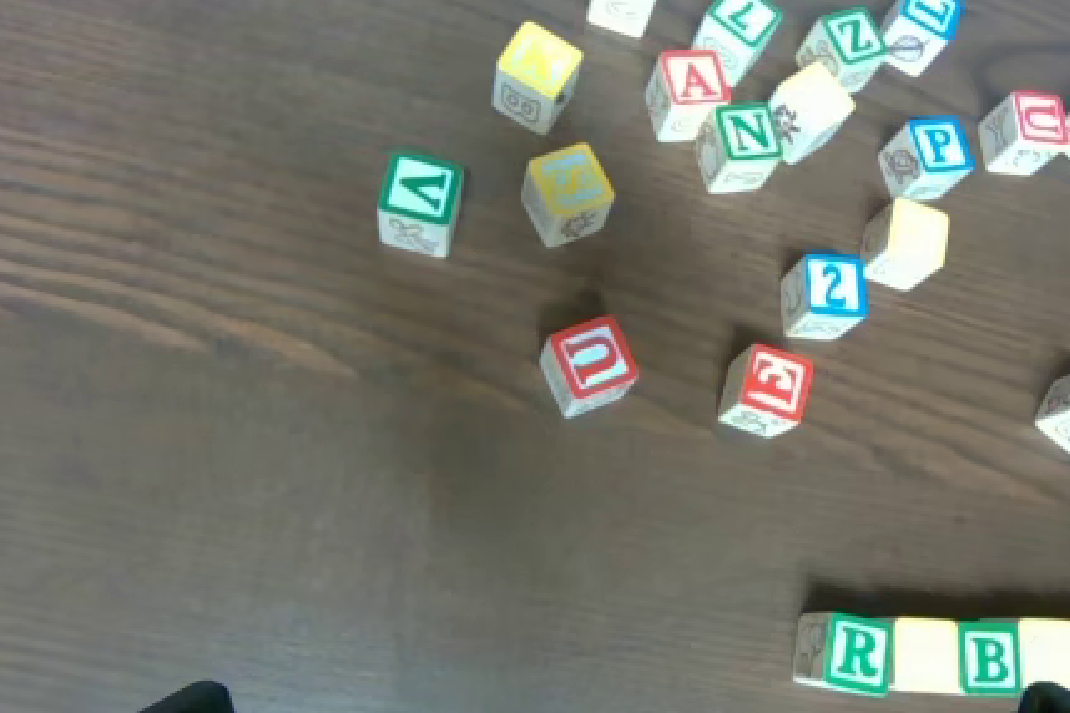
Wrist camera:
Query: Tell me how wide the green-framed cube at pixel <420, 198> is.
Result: Around 1.2 in
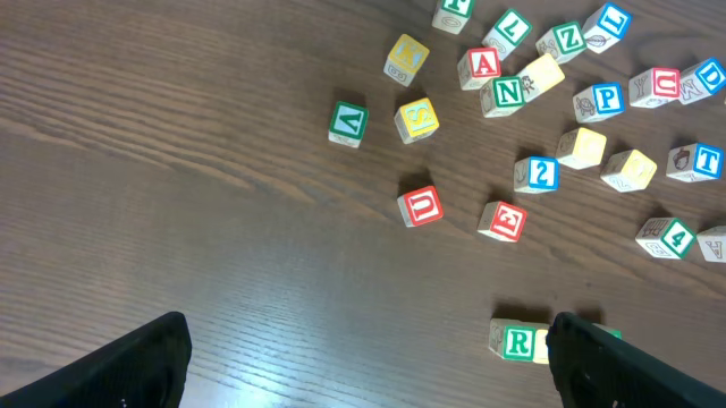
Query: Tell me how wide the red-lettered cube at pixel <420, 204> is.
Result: Around 1.4 in
